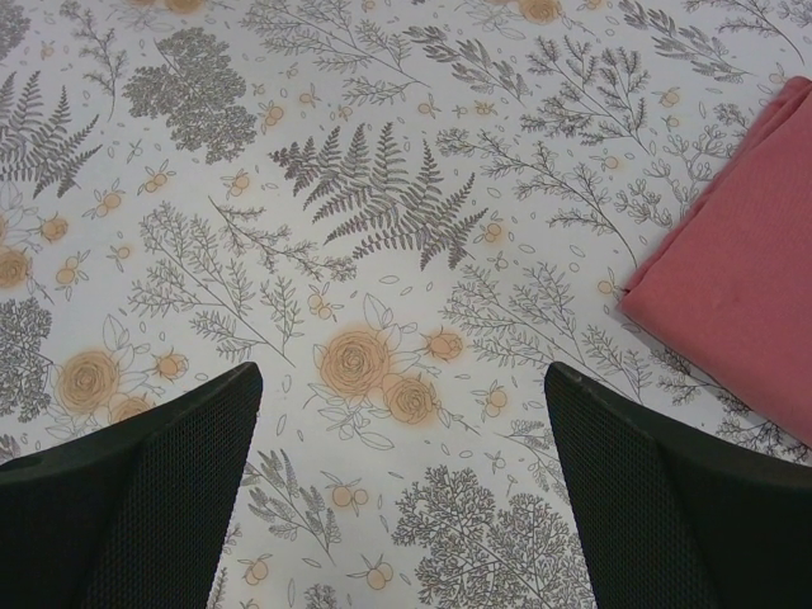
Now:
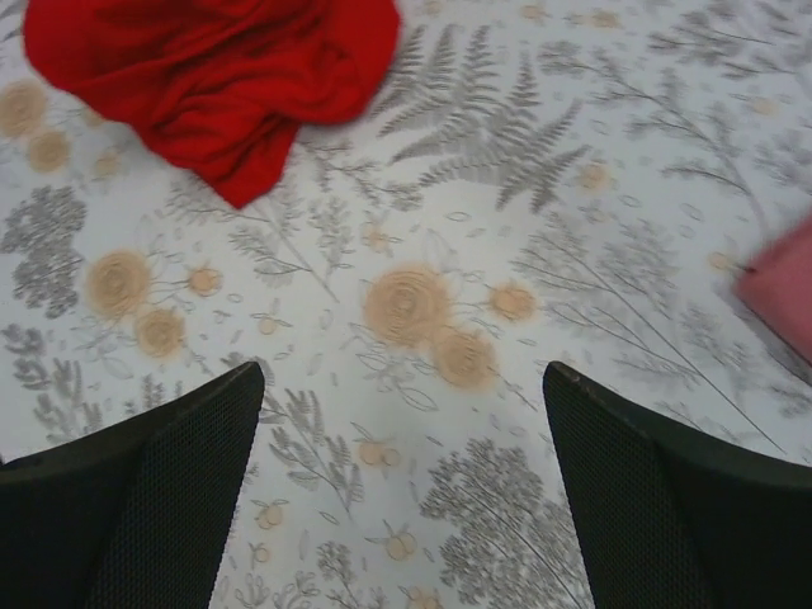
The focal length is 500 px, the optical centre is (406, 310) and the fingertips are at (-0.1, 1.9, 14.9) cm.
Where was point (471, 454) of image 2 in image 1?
[429, 481]
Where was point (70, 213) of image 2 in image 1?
[35, 322]
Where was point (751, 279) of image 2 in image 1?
[627, 298]
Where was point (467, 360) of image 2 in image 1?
[414, 400]
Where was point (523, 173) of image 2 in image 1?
[438, 237]
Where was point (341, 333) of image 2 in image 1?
[302, 393]
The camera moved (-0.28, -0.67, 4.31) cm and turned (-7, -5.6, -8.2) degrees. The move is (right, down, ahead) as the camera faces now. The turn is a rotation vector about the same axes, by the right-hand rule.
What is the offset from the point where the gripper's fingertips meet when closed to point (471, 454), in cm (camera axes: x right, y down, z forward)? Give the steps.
Match in image 1: (429, 481)
Lens distortion: small
Corrected for the turn = (429, 481) rotated by (7, 5.6, 8.2) degrees = (457, 421)
Disparity in y = 421 - 454 = -33 px
Pixels from centre = 421 - 310 = 111 px
Depth = (focal length · move down - pixels from centre · move ahead) / disparity = (500 · (-0.67) - 111 · 4.31) / (-33) = (-335 - 478.41) / (-33) = -813.41 / (-33) = 24.6 cm
Right of the camera = (x - centre x) · depth / focal length = (471 - 406) · 24.6 / 500 = 3.2 cm
Down from the camera = (y - centre y) · depth / focal length = (454 - 310) · 24.6 / 500 = 7.1 cm
From the fingertips = (right, down, depth) - fingertips = (3.2, 7.1, 24.6) - (-0.1, 1.9, 14.9) = (3.3, 5.2, 9.7) cm
Between the fingers? no
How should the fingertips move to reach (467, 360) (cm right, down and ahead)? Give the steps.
Match in image 1: (414, 400)
Lens distortion: small
Corrected for the turn = (414, 400) rotated by (7, 5.6, 8.2) degrees = (454, 342)
Disparity in y = 342 - 360 = -18 px
Pixels from centre = 342 - 310 = 32 px
Depth = (focal length · move down - pixels from centre · move ahead) / disparity = (500 · (-0.67) - 32 · 4.31) / (-18) = (-335 - 137.92) / (-18) = -472.92 / (-18) = 26.3 cm
Right of the camera = (x - centre x) · depth / focal length = (467 - 406) · 26.3 / 500 = 3.2 cm
Down from the camera = (y - centre y) · depth / focal length = (360 - 310) · 26.3 / 500 = 2.6 cm
From the fingertips = (right, down, depth) - fingertips = (3.2, 2.6, 26.3) - (-0.1, 1.9, 14.9) = (3.3, 0.7, 11.4) cm
Between the fingers? no
